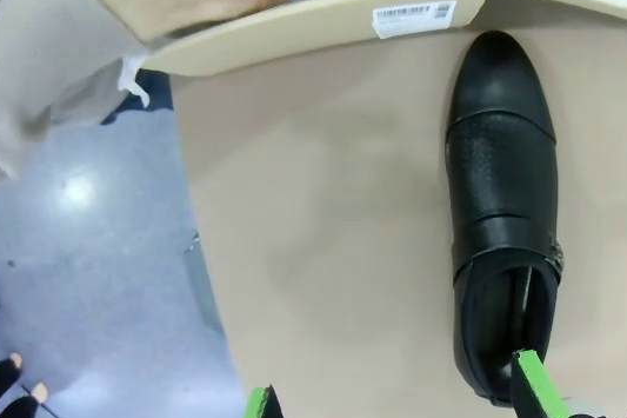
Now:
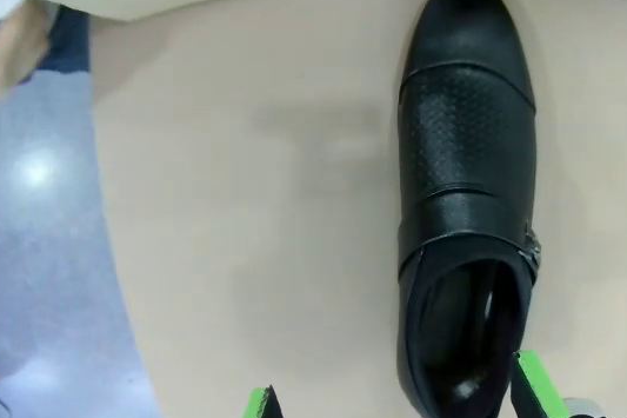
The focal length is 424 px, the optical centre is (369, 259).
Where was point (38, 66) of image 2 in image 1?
[120, 107]
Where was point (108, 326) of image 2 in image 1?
[163, 338]
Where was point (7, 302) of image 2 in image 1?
[60, 319]
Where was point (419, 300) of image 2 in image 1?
[471, 300]
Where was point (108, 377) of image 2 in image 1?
[164, 387]
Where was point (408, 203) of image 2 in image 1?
[459, 225]
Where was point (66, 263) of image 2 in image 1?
[120, 280]
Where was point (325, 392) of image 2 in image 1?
[391, 381]
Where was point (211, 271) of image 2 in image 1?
[294, 284]
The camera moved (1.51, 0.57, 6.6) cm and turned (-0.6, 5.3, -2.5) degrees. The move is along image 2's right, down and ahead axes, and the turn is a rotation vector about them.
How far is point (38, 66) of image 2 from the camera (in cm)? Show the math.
Same point in image 1: (120, 107)
Lens distortion: too large to triangulate
Depth ≈ 26.2 cm
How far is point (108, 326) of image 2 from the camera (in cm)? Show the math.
Same point in image 1: (163, 338)
Lens distortion: too large to triangulate
Depth ≈ 127.3 cm
